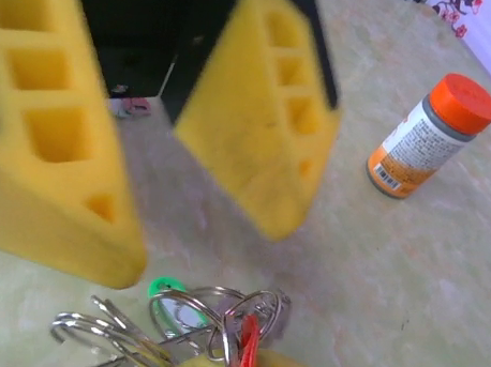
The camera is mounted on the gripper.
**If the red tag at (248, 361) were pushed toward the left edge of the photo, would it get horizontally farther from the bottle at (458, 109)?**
yes

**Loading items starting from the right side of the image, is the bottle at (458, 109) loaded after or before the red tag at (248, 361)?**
before

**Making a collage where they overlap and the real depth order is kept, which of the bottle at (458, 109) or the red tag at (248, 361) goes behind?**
the bottle

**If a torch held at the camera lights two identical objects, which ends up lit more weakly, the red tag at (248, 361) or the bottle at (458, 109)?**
the bottle

